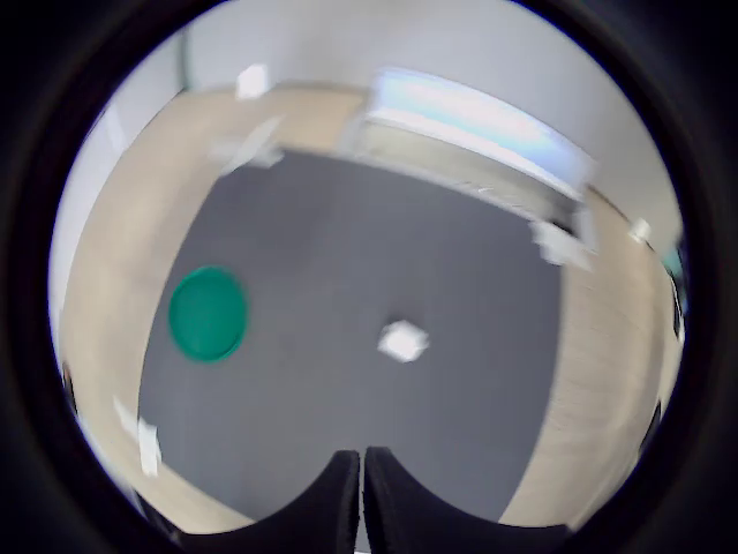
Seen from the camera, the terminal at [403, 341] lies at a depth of 24.9 cm.
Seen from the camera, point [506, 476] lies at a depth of 21.8 cm.
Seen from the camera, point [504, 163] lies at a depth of 36.5 cm.
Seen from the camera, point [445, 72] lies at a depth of 28.6 cm.
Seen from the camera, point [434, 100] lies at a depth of 32.3 cm.
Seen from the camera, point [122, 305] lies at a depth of 24.5 cm.
